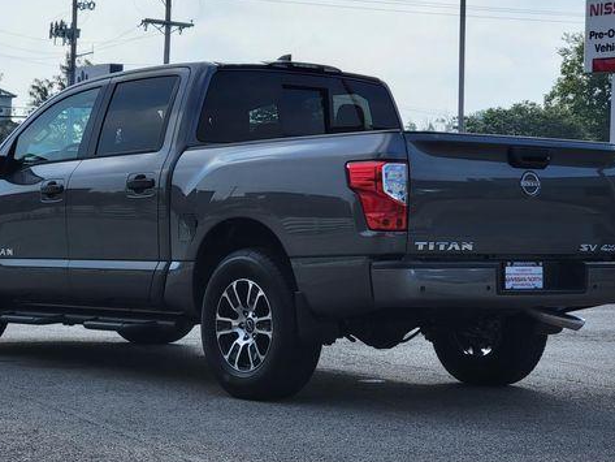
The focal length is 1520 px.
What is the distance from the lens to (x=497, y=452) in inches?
268

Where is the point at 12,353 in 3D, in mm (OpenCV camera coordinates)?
(-2111, 875, 10868)

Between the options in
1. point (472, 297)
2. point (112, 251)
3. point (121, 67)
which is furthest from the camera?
point (121, 67)

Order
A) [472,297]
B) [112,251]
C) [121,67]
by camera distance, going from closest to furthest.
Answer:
[472,297] < [112,251] < [121,67]

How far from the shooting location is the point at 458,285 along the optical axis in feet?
25.4

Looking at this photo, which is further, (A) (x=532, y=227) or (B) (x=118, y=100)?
(B) (x=118, y=100)

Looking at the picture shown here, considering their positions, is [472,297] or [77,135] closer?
[472,297]

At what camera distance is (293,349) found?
808 centimetres

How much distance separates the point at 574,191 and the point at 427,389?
1.60 meters

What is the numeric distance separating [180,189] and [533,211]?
206 cm

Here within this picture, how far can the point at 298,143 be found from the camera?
26.8 ft

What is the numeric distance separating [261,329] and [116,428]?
1.33 metres

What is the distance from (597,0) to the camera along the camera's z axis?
136 feet

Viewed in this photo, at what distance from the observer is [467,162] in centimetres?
795

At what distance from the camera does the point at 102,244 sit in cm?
940

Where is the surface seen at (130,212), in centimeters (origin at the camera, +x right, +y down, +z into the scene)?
(-107, -11, 917)

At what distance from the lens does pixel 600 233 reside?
27.7 feet

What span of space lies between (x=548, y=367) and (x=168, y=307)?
2945mm

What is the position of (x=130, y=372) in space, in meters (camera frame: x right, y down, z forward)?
(-1.13, 0.90, 9.71)

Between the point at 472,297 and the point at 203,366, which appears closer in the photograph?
the point at 472,297

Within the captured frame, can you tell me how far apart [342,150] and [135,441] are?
76.1 inches

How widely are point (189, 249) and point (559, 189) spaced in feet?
6.99

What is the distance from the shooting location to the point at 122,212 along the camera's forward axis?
9.22m
